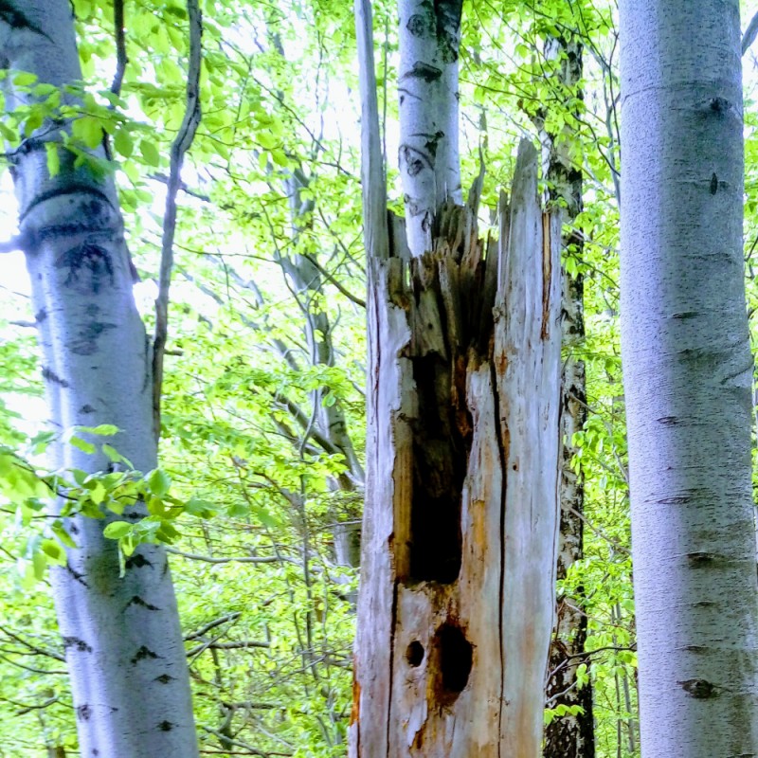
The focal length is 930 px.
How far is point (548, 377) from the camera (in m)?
1.576
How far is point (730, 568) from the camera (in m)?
1.772
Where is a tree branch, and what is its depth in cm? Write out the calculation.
Pixel: (213, 625)
Endpoints: (184, 640), (239, 612)
Size in the image = √((239 − 184)² + (640 − 612)²) = 62 px
Real size ≈ 23.1 cm
Depth = focal length × real size / size in the image = 930 × 23.1 / 62 = 346.5 cm
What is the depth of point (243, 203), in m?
3.848
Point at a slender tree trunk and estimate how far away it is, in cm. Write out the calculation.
Pixel: (324, 356)
Endpoints: (293, 171), (355, 564)
Size in the image = √((355 − 293)² + (564 − 171)²) = 398 px
Real size ≈ 206.7 cm
Depth = focal length × real size / size in the image = 930 × 206.7 / 398 = 483.0 cm
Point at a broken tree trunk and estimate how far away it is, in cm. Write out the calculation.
Pixel: (460, 488)
Endpoints: (441, 753), (521, 147)
Size in the image = √((521 − 441)² + (753 − 147)²) = 611 px
Real size ≈ 101.0 cm
Depth = focal length × real size / size in the image = 930 × 101.0 / 611 = 153.7 cm
